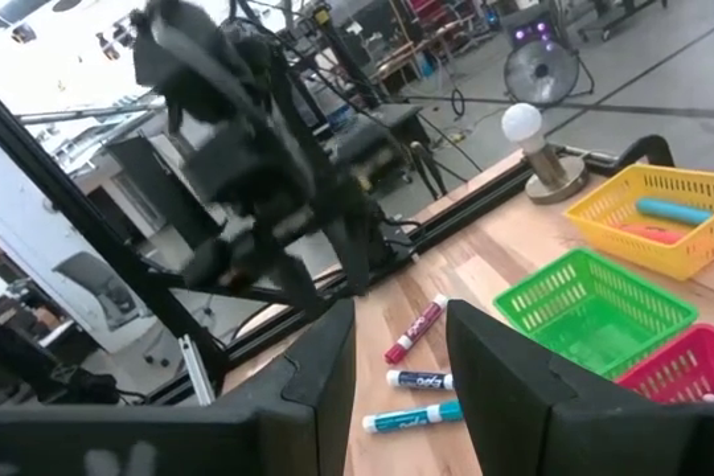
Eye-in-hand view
[request] If this image were split down the middle into two tiles, which tile would hold the part of the red basket at <706, 361>, left or right?
[reply] right
[request] When adding a border on one side to centre the green basket at <600, 316>, which side gets the border, left or right?
[reply] right
